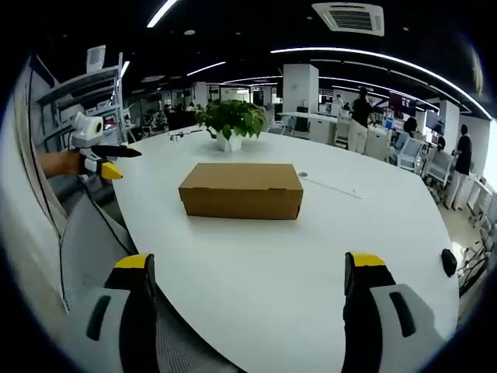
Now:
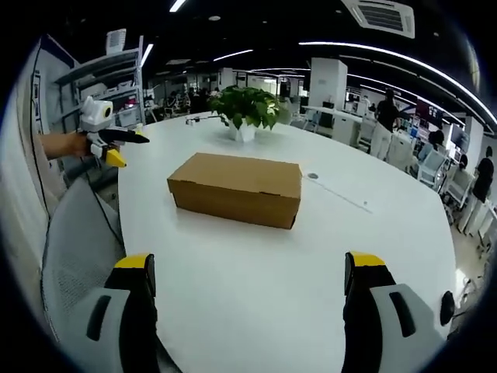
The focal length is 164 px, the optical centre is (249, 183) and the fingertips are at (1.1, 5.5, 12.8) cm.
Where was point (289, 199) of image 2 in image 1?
[294, 192]
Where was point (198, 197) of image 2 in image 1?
[209, 202]
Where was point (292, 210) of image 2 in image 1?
[296, 202]
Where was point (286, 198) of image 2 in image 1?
[291, 191]
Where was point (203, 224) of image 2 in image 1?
[216, 226]
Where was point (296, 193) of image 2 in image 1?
[299, 186]
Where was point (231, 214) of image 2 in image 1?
[238, 213]
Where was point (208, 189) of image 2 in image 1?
[221, 193]
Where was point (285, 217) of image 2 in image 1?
[290, 209]
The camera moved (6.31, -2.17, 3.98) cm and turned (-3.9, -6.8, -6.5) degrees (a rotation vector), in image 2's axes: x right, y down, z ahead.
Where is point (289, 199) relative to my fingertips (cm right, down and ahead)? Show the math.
In image 1: (294, 192)
Lens distortion: small
Without the rotation = (294, 192) rotated by (3.9, 6.8, 6.5) degrees = (315, 187)
Disparity in x = 315 - 289 = 26 px
Pixels from centre = 315 - 249 = 66 px
Depth = (focal length * move right - pixels from centre * move ahead) / disparity = (164 * 6.31 - 66 * 3.98) / 26 = (1034.84 - 262.68) / 26 = 772.16 / 26 = 29.7 cm
Right of the camera: about 7.5 cm
Down from the camera: about 3.0 cm
From the fingertips = (right, down, depth) - fingertips = (7.5, 3.0, 29.7) - (1.1, 5.5, 12.8) = (6.4, -2.5, 16.9) cm
Is that point where the fingertips would close? no
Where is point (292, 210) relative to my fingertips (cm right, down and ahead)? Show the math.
In image 1: (296, 202)
Lens distortion: small
Without the rotation = (296, 202) rotated by (3.9, 6.8, 6.5) degrees = (316, 198)
Disparity in x = 316 - 292 = 24 px
Pixels from centre = 316 - 249 = 67 px
Depth = (focal length * move right - pixels from centre * move ahead) / disparity = (164 * 6.31 - 67 * 3.98) / 24 = (1034.84 - 266.66) / 24 = 768.18 / 24 = 32.0 cm
Right of the camera: about 8.7 cm
Down from the camera: about 5.5 cm
From the fingertips = (right, down, depth) - fingertips = (8.7, 5.5, 32.0) - (1.1, 5.5, 12.8) = (7.6, 0.0, 19.2) cm
Is that point where the fingertips would close? no
